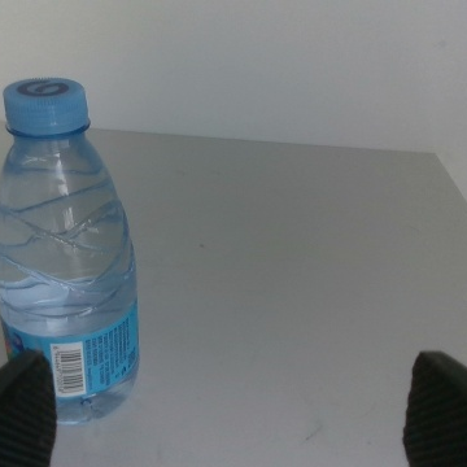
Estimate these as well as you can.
**Teleop question: on the wrist feed, do I drive up or down to aim at the blue cap? Use a full sentence.**
For the fingers to point right at the blue cap, the wrist-cam view says move up.

**whats the distance to the bottle near (64, 253) from the gripper fingers
Report lengths in m. Use a full sentence.**
The distance from the fingertips to the bottle near (64, 253) is 0.139 m.

**The blue cap — depth? Report lengths in m. Use a full sentence.**
The camera sees the blue cap at a depth of 0.214 m.

**Compute the lateral displacement of the blue cap from the center of the fingertips. Report lengths in m. Use a full sentence.**
Relative to the jaws, the side-to-side position of the blue cap is 0.064 m to the left.

